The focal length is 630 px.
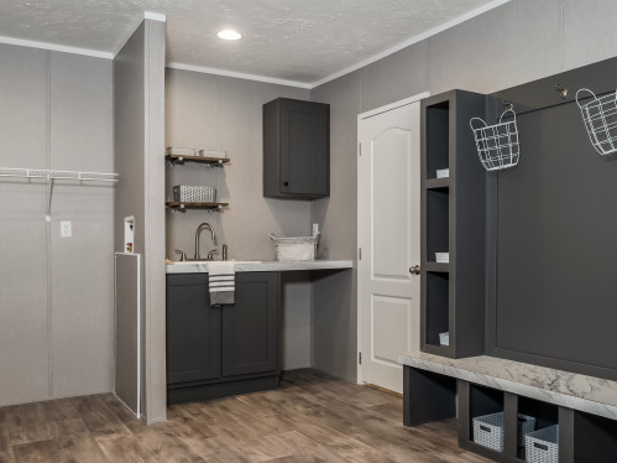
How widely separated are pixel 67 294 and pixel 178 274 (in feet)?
3.12

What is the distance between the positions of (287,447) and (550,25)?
2758 millimetres

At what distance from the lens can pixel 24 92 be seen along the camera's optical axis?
475 centimetres

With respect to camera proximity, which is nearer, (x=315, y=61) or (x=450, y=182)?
(x=450, y=182)

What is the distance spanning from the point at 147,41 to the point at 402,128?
1.81 meters

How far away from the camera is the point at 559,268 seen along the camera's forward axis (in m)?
3.22

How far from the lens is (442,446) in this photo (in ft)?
11.2

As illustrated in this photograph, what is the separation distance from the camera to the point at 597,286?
3009 mm

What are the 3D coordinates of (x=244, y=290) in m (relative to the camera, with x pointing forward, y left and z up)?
(4.76, 0.48, -0.45)

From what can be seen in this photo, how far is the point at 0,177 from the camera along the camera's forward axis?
464cm

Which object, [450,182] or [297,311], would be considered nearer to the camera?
[450,182]

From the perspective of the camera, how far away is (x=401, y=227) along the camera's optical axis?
4575 millimetres

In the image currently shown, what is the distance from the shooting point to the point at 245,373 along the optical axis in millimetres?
4743

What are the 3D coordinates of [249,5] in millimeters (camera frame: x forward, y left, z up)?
(3957, 355, 1378)

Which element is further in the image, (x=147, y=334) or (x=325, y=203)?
(x=325, y=203)

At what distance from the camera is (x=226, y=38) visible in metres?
4.61

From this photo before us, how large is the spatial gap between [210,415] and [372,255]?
1.70 meters

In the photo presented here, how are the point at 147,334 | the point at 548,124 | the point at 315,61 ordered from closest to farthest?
the point at 548,124 → the point at 147,334 → the point at 315,61

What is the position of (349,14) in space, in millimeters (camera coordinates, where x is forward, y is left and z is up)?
(4075, -268, 1385)

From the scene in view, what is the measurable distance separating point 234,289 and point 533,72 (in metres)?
2.53

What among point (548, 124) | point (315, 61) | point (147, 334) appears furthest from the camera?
point (315, 61)

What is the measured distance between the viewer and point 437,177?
12.3 feet

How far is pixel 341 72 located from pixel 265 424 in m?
2.99
